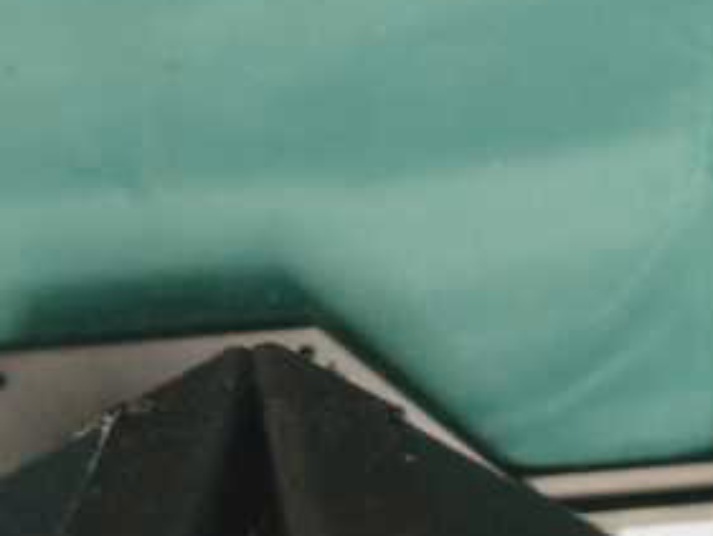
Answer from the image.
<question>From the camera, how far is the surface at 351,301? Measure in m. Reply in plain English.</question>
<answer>0.210 meters.</answer>
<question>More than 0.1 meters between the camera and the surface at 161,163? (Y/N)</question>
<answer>Y</answer>
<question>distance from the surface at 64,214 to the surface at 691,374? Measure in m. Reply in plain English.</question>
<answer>They're about 0.084 meters apart.</answer>
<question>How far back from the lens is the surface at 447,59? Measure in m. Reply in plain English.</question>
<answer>Close to 0.199 meters.</answer>
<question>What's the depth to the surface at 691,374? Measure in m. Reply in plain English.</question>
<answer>Close to 0.220 meters.</answer>
